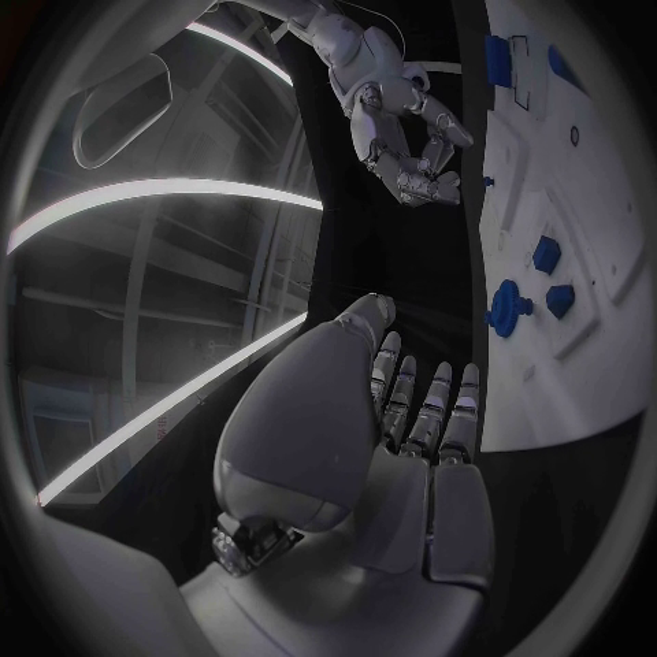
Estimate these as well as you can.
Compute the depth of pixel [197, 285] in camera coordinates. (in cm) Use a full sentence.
Pixel [197, 285] sits 168.5 centimeters from the camera.
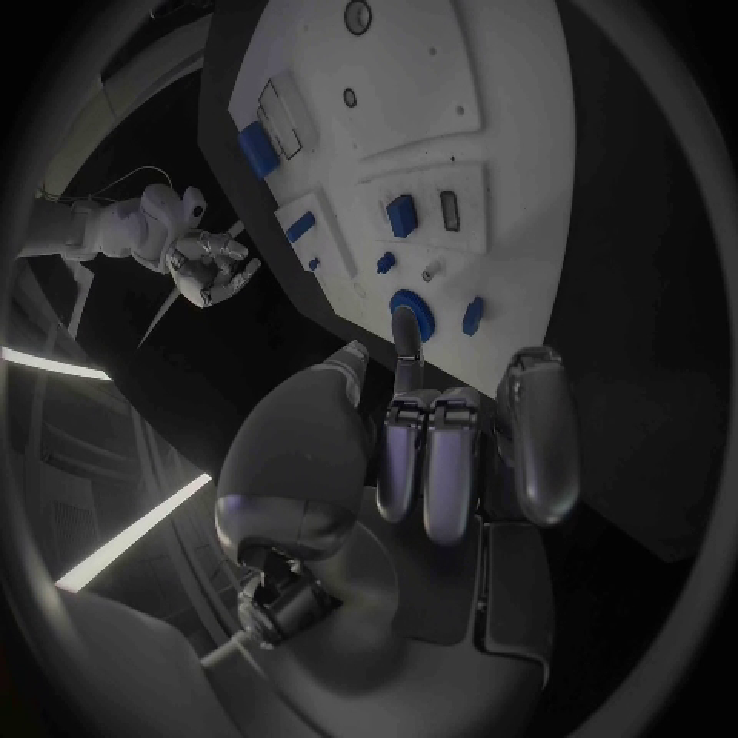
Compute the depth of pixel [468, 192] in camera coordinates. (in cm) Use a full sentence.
Pixel [468, 192] sits 10.3 centimeters from the camera.
